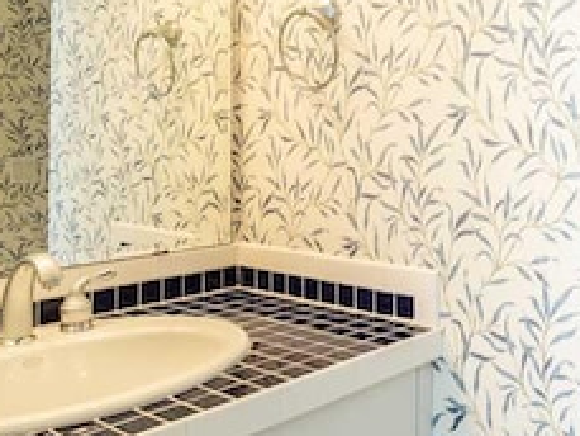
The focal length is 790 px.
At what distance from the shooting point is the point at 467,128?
4.49ft

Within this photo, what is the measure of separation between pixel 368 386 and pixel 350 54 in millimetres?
625

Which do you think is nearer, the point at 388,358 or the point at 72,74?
the point at 388,358

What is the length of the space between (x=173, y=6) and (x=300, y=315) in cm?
70

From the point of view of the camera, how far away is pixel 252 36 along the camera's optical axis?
5.58 feet

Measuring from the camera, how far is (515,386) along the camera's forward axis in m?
1.36

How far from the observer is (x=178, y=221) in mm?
1725

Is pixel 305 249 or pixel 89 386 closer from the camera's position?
pixel 89 386

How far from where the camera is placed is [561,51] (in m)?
1.24

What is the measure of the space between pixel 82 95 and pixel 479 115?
762mm

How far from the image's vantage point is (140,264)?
164 centimetres

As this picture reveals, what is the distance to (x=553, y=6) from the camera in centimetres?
124

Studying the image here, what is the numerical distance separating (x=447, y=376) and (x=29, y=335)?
0.70 m

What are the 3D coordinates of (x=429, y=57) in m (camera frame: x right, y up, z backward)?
(0.26, 0.29, -1.41)

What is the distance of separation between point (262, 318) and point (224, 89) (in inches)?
19.7

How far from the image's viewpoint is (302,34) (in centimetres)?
161

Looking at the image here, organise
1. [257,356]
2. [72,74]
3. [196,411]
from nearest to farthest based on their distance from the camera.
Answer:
[196,411], [257,356], [72,74]

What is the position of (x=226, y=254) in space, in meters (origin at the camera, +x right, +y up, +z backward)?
(-0.13, -0.07, -1.77)

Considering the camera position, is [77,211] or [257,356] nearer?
[257,356]

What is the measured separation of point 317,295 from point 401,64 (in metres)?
0.49

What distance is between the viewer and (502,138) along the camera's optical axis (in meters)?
1.33

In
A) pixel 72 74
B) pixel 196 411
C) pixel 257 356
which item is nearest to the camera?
pixel 196 411

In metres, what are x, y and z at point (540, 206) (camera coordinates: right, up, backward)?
(0.42, 0.02, -1.29)
